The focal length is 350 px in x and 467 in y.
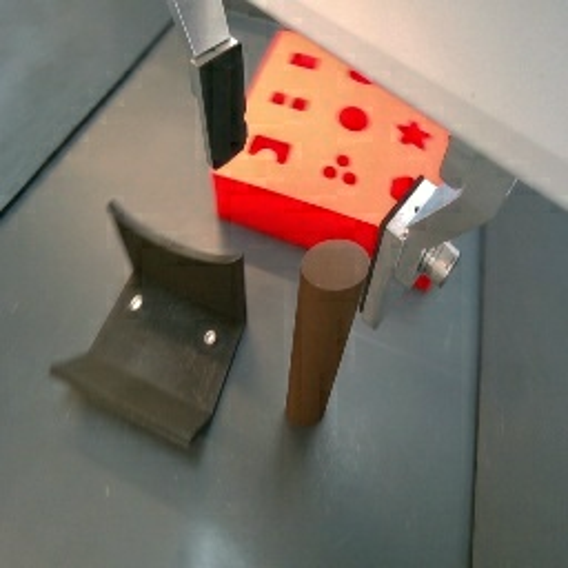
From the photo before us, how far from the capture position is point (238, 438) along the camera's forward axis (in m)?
0.278

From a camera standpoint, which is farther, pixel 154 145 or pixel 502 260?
pixel 154 145

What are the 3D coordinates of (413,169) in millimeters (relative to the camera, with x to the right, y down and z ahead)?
(137, -87, 348)

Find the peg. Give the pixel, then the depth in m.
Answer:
[322, 347], 0.193 m

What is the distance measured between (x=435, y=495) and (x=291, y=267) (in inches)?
7.65

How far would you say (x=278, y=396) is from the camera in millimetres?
295

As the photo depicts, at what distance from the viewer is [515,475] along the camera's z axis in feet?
0.801

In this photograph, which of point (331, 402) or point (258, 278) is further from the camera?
point (258, 278)

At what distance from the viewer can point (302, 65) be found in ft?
1.468

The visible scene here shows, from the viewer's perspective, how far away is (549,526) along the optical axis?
21.9 centimetres

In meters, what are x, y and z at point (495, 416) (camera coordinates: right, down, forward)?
(0.174, 0.079, 0.273)

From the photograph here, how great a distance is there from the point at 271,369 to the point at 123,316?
0.141 meters

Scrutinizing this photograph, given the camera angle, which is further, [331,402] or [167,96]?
[167,96]

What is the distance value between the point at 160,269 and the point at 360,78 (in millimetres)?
292

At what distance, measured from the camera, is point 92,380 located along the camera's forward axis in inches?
10.34

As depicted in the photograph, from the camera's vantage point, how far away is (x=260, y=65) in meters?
0.514

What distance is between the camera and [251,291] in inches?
13.37

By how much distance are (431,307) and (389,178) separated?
10.3cm
